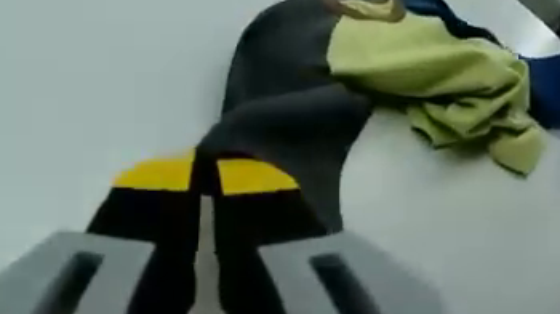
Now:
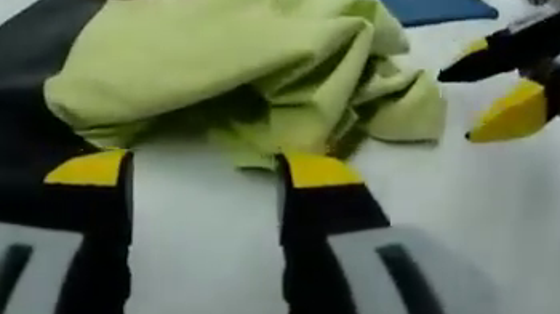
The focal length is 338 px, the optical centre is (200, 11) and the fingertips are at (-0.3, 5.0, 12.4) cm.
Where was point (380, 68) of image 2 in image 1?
[510, 111]
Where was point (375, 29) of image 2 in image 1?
[521, 84]
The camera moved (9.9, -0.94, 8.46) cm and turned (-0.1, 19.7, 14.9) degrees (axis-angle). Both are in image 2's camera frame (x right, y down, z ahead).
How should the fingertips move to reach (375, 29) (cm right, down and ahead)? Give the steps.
In image 1: (521, 84)
Lens distortion: too large to triangulate
Depth by eye ≈ 17.8 cm
Right of the camera ≈ 10.2 cm
Down from the camera ≈ 1.0 cm
Offset = (right, down, depth) − fingertips = (10.2, 1.0, 17.8) − (-0.3, 5.0, 12.4) = (10.5, -4.0, 5.4) cm
Between the fingers? no
